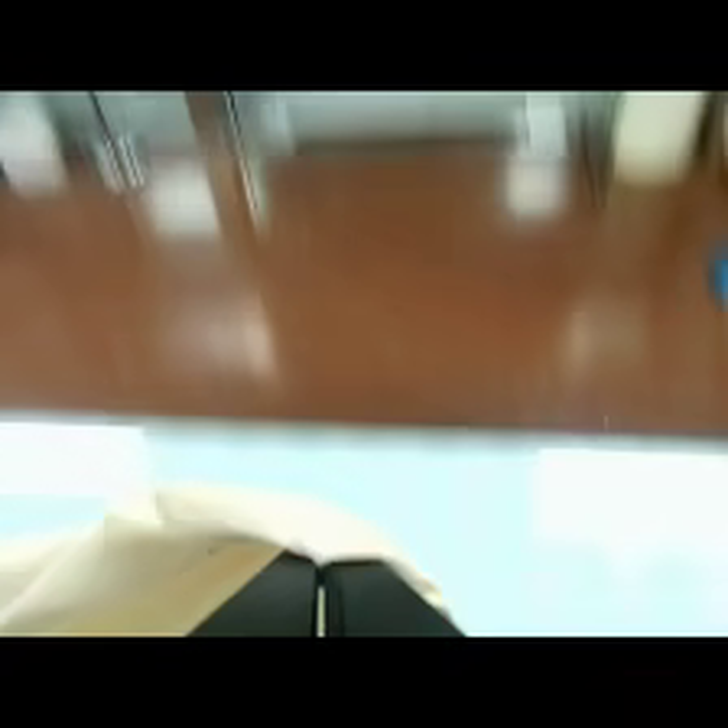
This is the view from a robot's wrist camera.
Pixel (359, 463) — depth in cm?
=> Around 84.9 cm
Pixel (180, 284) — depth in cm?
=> Around 111.4 cm
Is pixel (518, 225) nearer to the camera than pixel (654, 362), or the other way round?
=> Pixel (654, 362)
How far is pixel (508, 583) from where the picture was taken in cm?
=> Around 73.2 cm
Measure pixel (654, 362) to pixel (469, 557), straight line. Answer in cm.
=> Around 36.3 cm
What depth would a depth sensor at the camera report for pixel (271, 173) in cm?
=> Around 128.3 cm
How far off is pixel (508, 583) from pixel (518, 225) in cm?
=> Around 59.9 cm
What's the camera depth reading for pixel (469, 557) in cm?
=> Around 75.5 cm
